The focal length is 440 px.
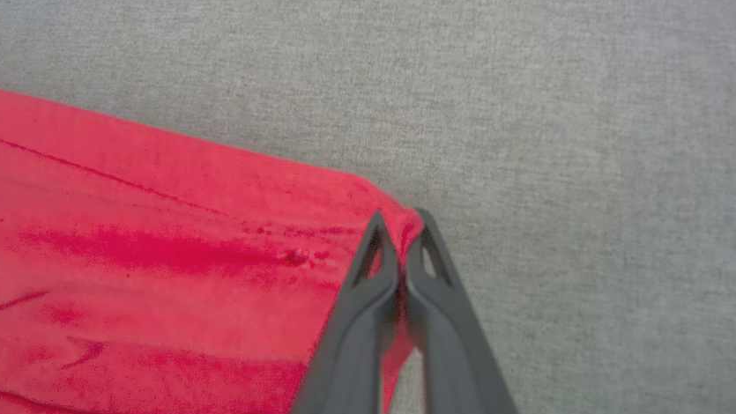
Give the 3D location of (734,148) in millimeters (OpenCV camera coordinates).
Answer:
(136, -22, 148)

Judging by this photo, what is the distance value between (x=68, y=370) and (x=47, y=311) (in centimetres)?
2.7

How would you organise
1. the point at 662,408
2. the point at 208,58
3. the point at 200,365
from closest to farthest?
the point at 662,408 → the point at 200,365 → the point at 208,58

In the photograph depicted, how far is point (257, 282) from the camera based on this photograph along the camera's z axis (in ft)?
0.56

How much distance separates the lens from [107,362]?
0.18 metres

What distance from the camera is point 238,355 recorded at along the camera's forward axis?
6.51 inches

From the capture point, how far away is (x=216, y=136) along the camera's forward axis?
0.20 m

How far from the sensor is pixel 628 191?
153 millimetres

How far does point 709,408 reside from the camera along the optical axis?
5.28 inches

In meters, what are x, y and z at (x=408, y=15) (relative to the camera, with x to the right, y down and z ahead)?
(0.018, -0.086, 0.191)

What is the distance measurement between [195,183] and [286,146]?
40 mm

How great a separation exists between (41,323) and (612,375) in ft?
0.74

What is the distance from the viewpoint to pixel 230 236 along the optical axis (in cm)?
17.6

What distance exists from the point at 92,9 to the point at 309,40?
0.13 metres

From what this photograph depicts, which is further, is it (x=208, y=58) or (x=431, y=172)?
(x=208, y=58)

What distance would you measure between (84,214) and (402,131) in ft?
0.46

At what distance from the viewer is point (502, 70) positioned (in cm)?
17.4

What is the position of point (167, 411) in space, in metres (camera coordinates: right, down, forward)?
(-0.075, 0.077, 0.168)

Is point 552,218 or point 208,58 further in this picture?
point 208,58

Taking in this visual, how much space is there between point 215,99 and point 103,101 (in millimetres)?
62

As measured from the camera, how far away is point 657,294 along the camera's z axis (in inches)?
5.65

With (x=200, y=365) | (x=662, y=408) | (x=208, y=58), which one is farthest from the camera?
(x=208, y=58)

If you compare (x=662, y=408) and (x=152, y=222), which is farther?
(x=152, y=222)
